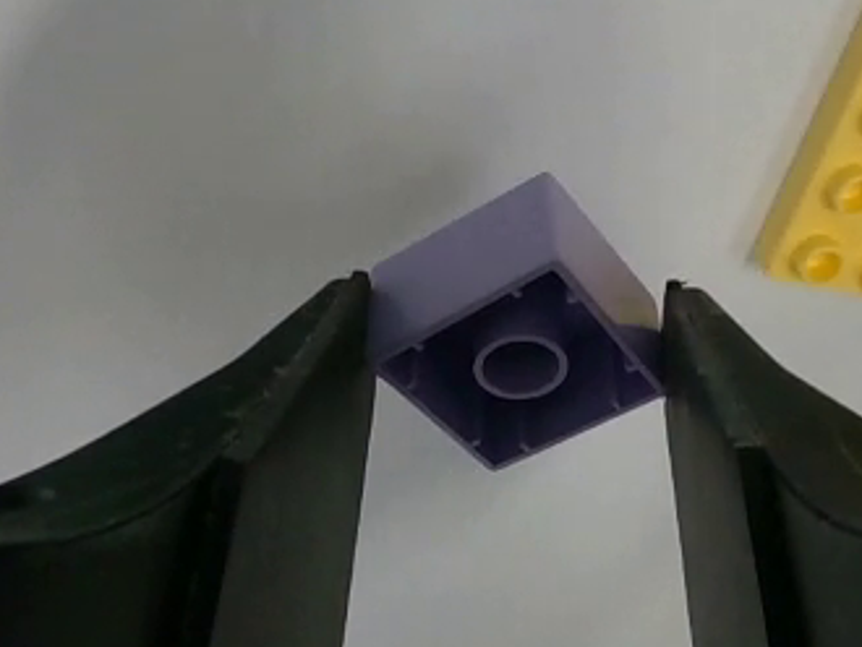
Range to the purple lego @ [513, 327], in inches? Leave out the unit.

6.0

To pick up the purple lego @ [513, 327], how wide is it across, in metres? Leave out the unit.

0.040

